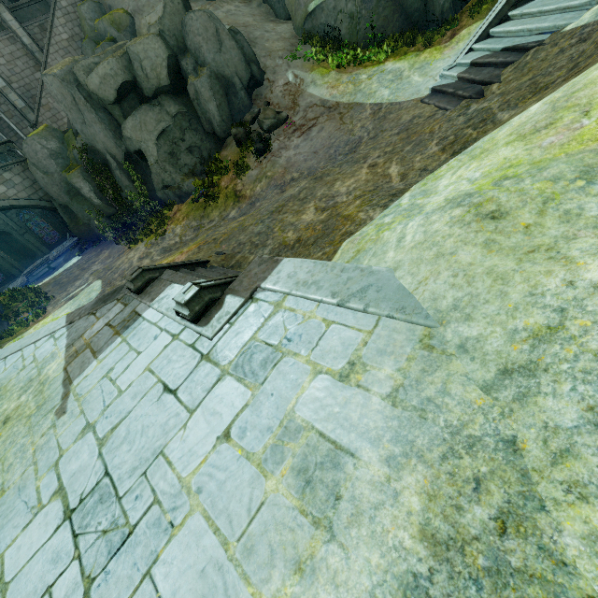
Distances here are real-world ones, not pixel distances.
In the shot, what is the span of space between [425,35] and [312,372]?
16.5 meters

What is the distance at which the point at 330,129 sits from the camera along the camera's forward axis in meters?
12.6

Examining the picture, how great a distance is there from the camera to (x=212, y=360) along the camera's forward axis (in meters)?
4.07

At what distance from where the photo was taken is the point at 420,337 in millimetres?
2852

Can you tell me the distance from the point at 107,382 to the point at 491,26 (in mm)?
13791

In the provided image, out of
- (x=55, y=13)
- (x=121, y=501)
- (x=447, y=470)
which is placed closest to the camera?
(x=447, y=470)

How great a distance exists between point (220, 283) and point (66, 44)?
2640 cm

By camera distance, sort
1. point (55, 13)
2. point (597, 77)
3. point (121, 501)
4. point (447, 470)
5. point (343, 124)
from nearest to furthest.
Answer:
point (447, 470)
point (121, 501)
point (597, 77)
point (343, 124)
point (55, 13)

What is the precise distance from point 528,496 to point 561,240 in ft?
6.68

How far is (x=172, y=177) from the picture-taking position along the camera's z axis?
50.5 feet

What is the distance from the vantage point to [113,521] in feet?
9.88

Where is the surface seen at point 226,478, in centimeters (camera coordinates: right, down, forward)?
(-67, 166, 276)

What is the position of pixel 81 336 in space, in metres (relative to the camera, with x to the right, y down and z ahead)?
(-5.07, 0.88, 6.97)

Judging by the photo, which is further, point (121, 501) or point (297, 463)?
point (121, 501)

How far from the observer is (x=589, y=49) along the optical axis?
5.38m

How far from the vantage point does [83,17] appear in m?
19.3

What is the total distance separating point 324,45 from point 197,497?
1880 centimetres

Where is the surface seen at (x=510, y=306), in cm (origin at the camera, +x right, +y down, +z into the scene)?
(172, 6, 243)

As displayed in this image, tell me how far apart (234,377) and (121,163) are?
19116mm

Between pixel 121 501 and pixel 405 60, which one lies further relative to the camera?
pixel 405 60

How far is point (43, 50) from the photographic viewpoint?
822 inches

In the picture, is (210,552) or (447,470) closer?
(447,470)

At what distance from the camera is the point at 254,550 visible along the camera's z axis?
2240 millimetres
